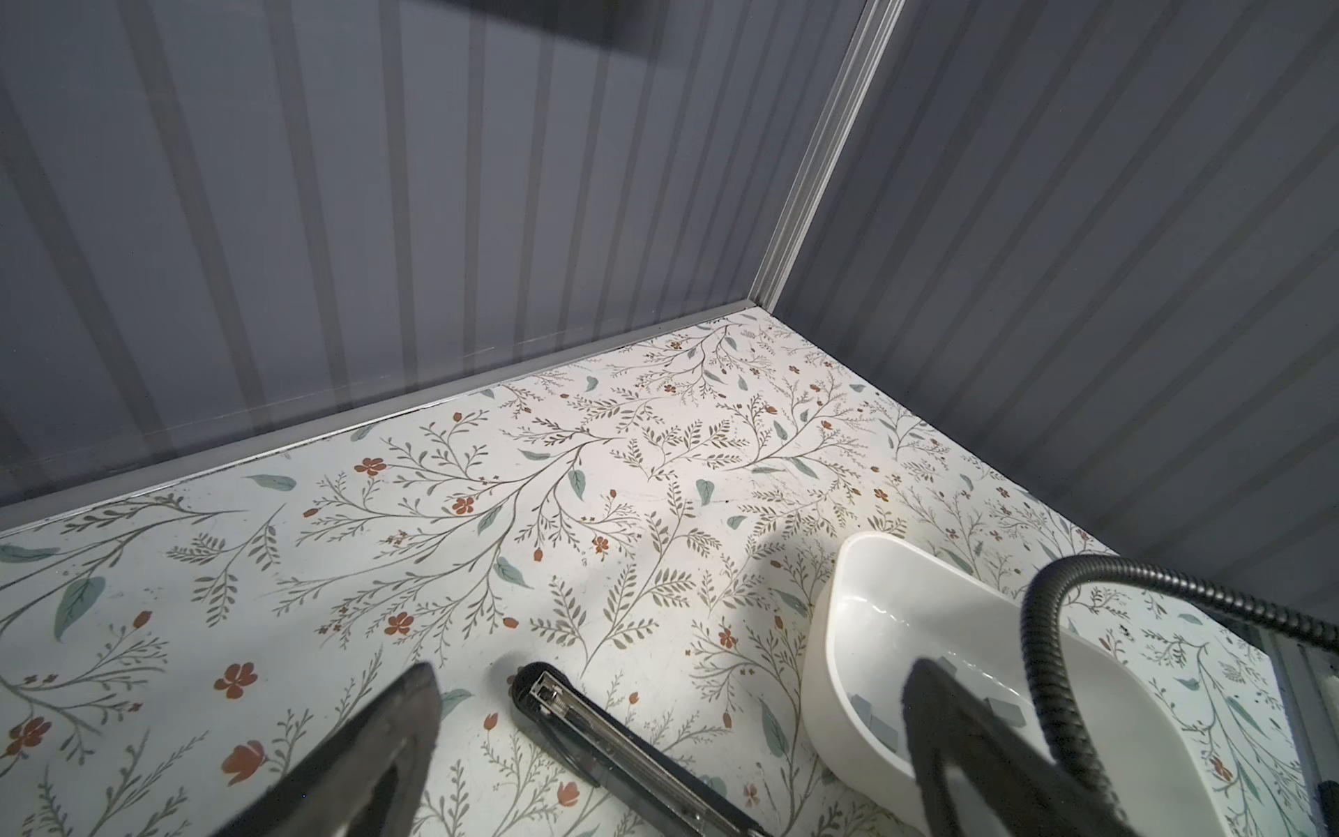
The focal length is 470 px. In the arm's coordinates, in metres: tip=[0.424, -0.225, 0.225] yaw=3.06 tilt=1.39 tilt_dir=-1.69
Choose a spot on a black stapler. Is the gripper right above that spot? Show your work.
Black stapler: at (615, 746)
Spot straight below the gripper: below the picture
Gap right in the picture ≈ 0.018 m
Gap up in the picture ≈ 0.056 m
Picture right, in the arm's axes = (cos(yaw), sin(yaw)) = (cos(3.06), sin(3.06)) = (-0.997, 0.082)
Picture up, in the arm's axes = (-sin(yaw), cos(yaw)) = (-0.082, -0.997)
Move = gap right * picture right + gap up * picture up = 0.018 * (-0.997, 0.082) + 0.056 * (-0.082, -0.997) = (-0.023, -0.054) m
Target = tip + move = (0.424, -0.225) + (-0.023, -0.054) = (0.401, -0.279) m
Distance to move = sqrt((-0.023)^2 + (-0.054)^2) = 0.059 m
Lined up (within 0.02 m)? 0.059 >= 0.02, so no
